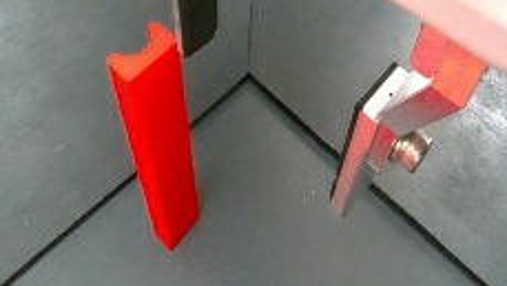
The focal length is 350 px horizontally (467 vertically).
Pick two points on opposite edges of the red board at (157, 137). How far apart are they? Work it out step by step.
Physical size ≈ 4.2 cm
Edge pixels: (132, 143), (188, 130)
Apparent size = √((188 - 132)² + (143 - 130)²) = 57 px
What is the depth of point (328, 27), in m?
0.356
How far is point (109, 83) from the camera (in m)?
0.330
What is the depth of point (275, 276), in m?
0.303
